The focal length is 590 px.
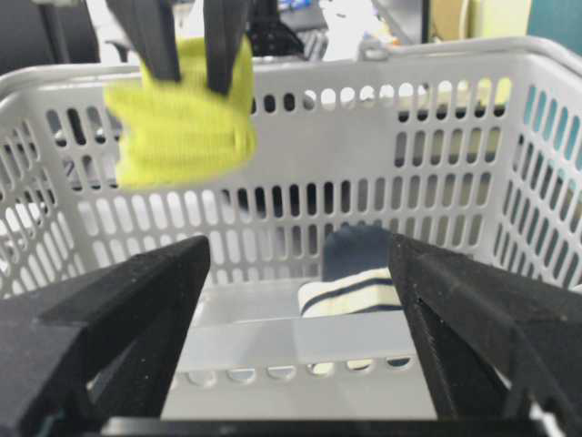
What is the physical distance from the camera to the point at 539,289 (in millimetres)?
102

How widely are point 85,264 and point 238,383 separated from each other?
1.001 feet

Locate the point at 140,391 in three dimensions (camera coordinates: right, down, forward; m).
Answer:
(-0.030, 0.034, 0.122)

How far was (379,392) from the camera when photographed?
0.821ft

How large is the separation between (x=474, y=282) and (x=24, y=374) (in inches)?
3.01

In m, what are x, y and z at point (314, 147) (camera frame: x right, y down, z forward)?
(0.021, -0.062, 0.461)

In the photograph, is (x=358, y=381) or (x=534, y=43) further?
(x=534, y=43)

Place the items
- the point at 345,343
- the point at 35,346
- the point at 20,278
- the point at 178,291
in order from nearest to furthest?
the point at 35,346 < the point at 178,291 < the point at 345,343 < the point at 20,278

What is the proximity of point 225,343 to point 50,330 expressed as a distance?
0.14 metres

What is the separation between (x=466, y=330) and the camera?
115 millimetres

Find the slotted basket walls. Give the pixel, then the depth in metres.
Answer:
(364, 137), 0.459 metres

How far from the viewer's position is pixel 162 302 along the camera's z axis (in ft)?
0.42

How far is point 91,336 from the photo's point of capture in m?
0.09

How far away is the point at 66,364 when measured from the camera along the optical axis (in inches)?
3.38

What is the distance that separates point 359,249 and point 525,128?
0.15 m

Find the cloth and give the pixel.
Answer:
(183, 127)

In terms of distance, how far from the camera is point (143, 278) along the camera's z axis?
0.377ft

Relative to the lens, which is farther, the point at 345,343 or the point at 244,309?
the point at 244,309

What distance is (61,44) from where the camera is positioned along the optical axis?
0.79 metres
